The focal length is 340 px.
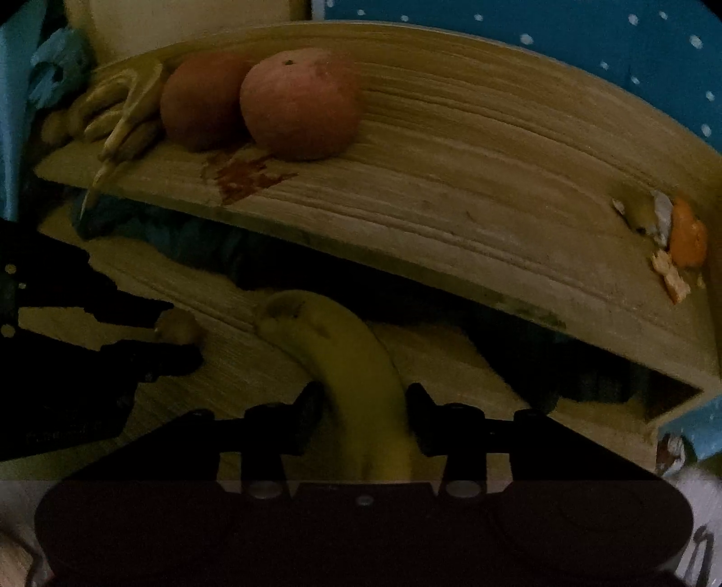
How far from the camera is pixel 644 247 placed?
0.136 metres

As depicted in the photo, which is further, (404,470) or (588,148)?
(588,148)

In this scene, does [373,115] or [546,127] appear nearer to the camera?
[546,127]

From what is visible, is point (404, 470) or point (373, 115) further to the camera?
point (373, 115)

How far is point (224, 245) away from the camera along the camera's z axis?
7.38 inches

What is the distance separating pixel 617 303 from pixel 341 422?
133mm

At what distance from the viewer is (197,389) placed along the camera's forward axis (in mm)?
172

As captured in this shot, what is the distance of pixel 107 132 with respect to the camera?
221 mm

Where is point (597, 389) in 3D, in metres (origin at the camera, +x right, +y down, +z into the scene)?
(0.124, 0.042, 0.145)

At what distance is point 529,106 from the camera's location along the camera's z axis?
145 mm

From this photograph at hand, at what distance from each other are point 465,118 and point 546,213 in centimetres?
7.4

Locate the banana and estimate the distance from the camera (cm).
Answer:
[357, 375], 13.7 cm

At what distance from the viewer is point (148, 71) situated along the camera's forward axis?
0.164m

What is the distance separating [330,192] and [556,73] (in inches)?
5.51

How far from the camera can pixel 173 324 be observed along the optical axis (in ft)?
0.531

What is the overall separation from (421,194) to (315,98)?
6.9cm

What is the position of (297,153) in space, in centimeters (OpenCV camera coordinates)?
(-3.5, -8.2, 16.0)

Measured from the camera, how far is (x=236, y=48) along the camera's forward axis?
0.168 m
